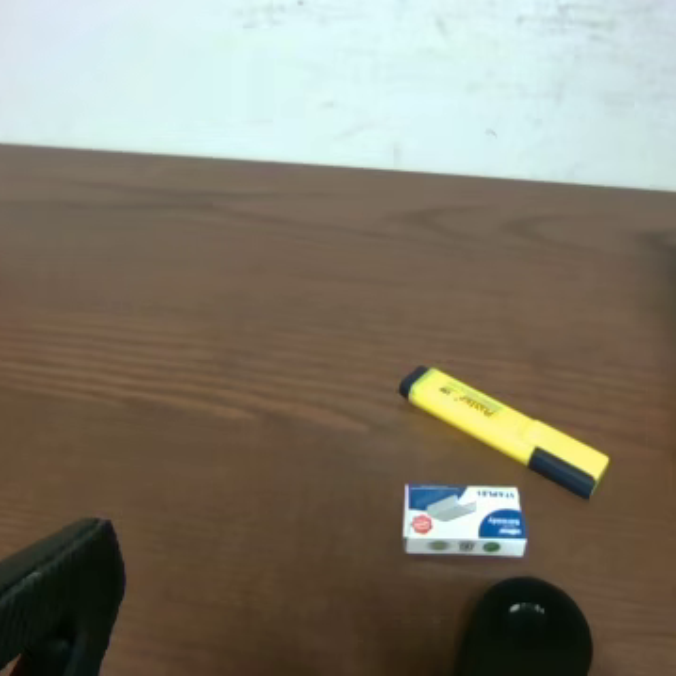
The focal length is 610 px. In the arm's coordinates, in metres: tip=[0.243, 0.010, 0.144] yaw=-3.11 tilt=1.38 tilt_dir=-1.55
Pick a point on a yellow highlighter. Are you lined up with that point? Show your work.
Yellow highlighter: pixel (505, 426)
Spot straight below the gripper: below the image
Offset right in the image ≈ 0.062 m
Offset up in the image ≈ 0.170 m
Image right, in the arm's axes = (cos(yaw), sin(yaw)) = (cos(-3.11), sin(-3.11)) = (-1.000, -0.032)
Image up, in the arm's axes = (-sin(yaw), cos(yaw)) = (0.032, -1.000)
Move = offset right × image right + offset up × image up = 0.062 × (-1.000, -0.032) + 0.170 × (0.032, -1.000) = (-0.057, -0.172) m
Goal = tip + move = (0.243, 0.010) + (-0.057, -0.172) = (0.186, -0.162) m
Length of the move = √((-0.057)² + (-0.172)²) = 0.181 m
Lined up (within 0.02 m)? 0.181 ≥ 0.02, so no
